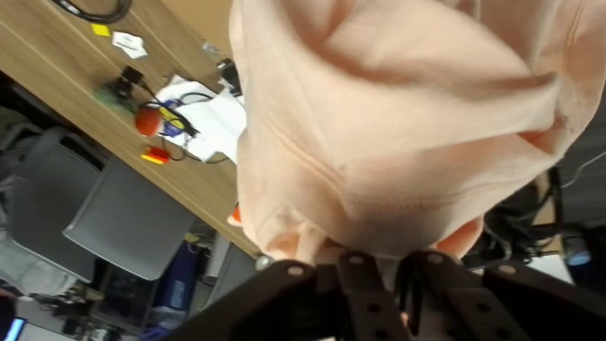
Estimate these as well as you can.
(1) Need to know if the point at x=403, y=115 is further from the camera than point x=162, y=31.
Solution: nope
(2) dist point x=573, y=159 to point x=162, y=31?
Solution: 7 feet
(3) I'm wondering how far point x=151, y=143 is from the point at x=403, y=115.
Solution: 4 feet
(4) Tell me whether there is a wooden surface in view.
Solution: Yes, a wooden tabletop is visible.
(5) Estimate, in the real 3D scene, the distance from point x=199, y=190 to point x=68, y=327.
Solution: 8 feet
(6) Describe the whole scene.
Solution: A black gripper at the bottom of the view is at a piece of pale peach fabric that fills much of the image. Behind it is a wooden table with cables, white paper or cloth, and small orange, red and yellow items. Grey chairs and assorted clutter are at the lower left, and more dark clutter is at the right.
